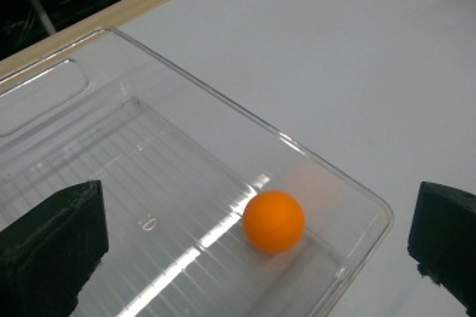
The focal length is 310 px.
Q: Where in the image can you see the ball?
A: x=273, y=220
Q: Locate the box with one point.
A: x=330, y=172
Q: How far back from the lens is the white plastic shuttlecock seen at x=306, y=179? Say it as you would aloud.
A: No white plastic shuttlecock in view.
